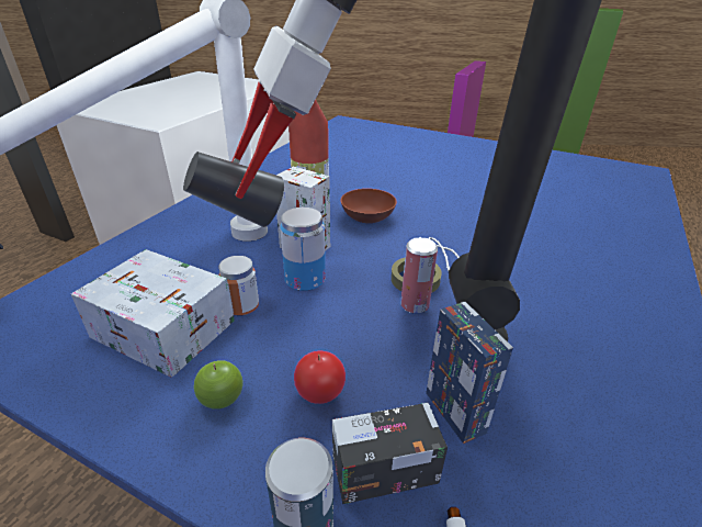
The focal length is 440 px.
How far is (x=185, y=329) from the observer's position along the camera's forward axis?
0.674 m

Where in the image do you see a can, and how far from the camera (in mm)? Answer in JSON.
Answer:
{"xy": [301, 484], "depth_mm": 417}

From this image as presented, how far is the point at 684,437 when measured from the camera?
60.4 cm

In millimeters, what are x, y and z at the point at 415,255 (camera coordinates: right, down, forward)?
(107, -14, 735)

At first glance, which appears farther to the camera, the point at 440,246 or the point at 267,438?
the point at 440,246

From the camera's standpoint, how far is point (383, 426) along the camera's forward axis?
1.715 feet

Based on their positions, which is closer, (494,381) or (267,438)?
(494,381)

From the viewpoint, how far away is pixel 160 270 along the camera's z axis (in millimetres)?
745

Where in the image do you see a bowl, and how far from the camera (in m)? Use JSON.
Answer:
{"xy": [369, 204], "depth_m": 1.138}

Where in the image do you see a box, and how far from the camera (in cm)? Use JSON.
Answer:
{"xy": [387, 451], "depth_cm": 49.6}

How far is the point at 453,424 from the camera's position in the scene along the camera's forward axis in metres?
0.602

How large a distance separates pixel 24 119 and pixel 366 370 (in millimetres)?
703

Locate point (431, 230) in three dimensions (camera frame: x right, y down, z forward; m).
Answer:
(0.193, -0.080, 1.059)

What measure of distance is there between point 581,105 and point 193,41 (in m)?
2.386

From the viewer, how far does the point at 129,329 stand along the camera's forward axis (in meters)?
0.658

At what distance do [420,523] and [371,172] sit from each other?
3.311ft

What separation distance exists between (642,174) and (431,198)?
704mm

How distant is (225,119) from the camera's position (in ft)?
2.857

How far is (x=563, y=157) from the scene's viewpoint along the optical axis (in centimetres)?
146.8

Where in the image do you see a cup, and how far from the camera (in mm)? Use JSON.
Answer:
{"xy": [226, 183], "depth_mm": 539}

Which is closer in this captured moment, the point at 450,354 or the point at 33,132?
the point at 450,354
